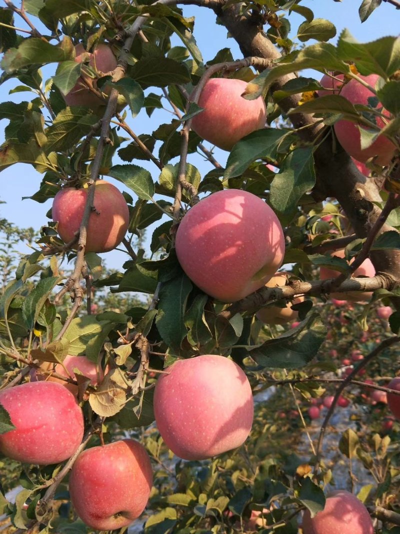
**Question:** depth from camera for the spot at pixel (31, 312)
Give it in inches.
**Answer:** around 21.2 inches

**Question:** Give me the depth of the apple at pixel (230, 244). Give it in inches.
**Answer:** around 20.1 inches

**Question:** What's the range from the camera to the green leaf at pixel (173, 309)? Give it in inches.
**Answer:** around 20.0 inches

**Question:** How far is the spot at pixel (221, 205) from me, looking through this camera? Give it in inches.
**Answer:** around 20.2 inches

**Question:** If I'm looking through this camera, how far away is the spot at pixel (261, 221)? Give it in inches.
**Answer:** around 20.4 inches

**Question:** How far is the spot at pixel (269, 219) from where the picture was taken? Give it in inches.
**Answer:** around 20.6 inches

